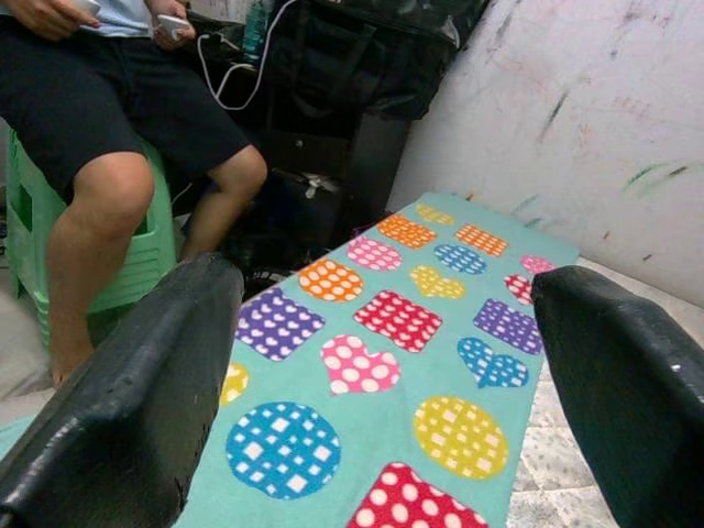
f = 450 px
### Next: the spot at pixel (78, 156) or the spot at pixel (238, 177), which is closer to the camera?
Between the spot at pixel (78, 156) and the spot at pixel (238, 177), the one more in the foreground is the spot at pixel (78, 156).

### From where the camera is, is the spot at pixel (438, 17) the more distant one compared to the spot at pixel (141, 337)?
Yes.

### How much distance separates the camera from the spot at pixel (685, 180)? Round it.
The range from the camera to the spot at pixel (685, 180) is 117 centimetres.

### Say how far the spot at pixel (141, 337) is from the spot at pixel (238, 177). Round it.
distance from the spot at pixel (141, 337) to the spot at pixel (238, 177) is roughly 108 centimetres

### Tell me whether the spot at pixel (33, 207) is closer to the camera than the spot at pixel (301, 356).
No.

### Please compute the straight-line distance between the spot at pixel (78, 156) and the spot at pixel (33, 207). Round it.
The vector from the spot at pixel (78, 156) to the spot at pixel (33, 207) has a length of 29 centimetres.

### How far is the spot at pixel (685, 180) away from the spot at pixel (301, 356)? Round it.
The 3D distance between the spot at pixel (685, 180) and the spot at pixel (301, 356) comes to 113 centimetres.

